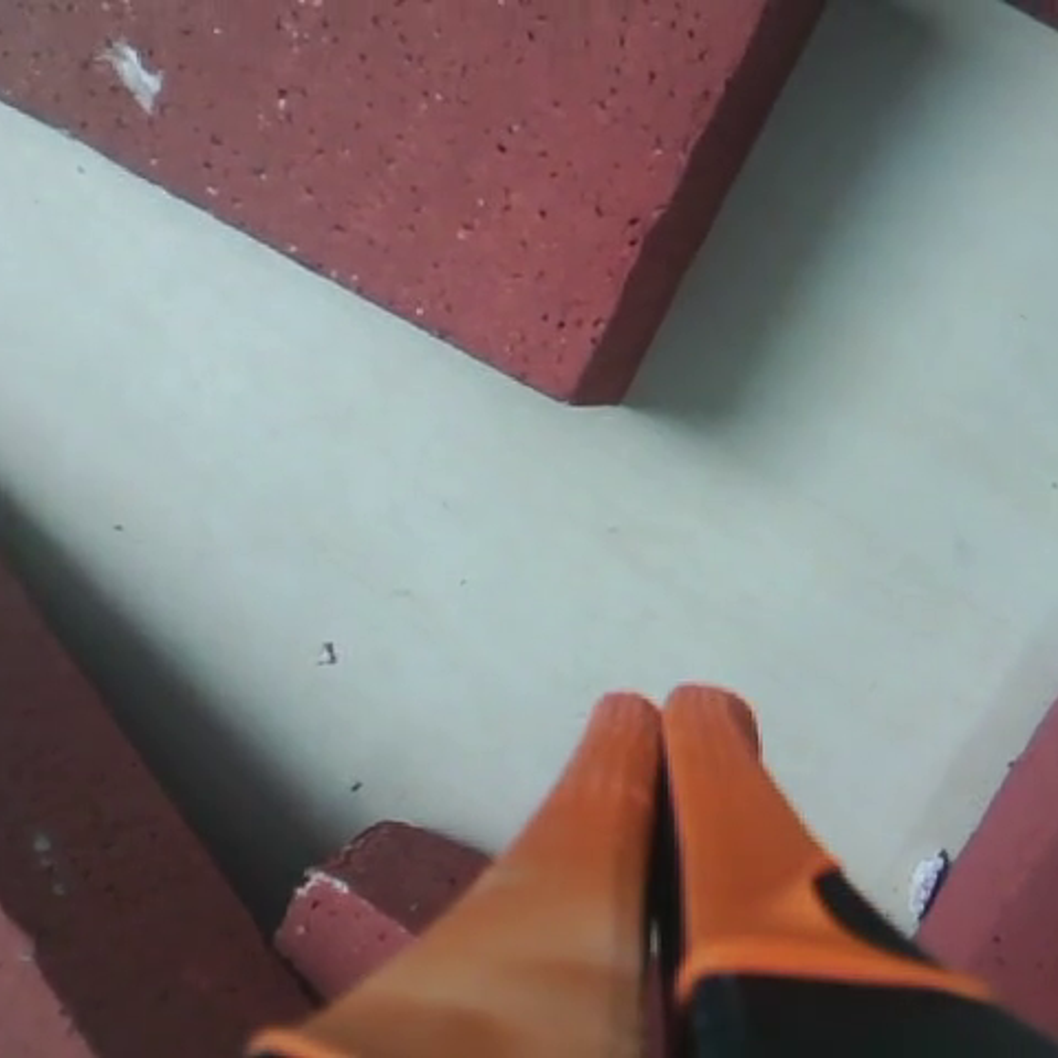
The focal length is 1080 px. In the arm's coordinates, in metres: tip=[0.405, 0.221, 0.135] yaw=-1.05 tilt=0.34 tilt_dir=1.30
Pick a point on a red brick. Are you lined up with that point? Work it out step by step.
Red brick: pixel (113, 946)
Where the gripper would land: (808, 547)
Offset right in the picture ~ -0.128 m
Offset up in the picture ~ -0.076 m
Picture right, in the arm's axes = (cos(yaw), sin(yaw)) = (cos(-1.05), sin(-1.05)) = (0.498, -0.867)
Picture up, in the arm's axes = (-sin(yaw), cos(yaw)) = (0.867, 0.498)
Move = offset right * picture right + offset up * picture up = -0.128 * (0.498, -0.867) + (-0.076) * (0.867, 0.498) = (-0.130, 0.073) m
Target = tip + move = (0.405, 0.221) + (-0.130, 0.073) = (0.275, 0.294) m
Distance to move = sqrt((-0.130)**2 + 0.073**2) = 0.149 m
Lined up (within 0.02 m)? 0.149 >= 0.02, so no
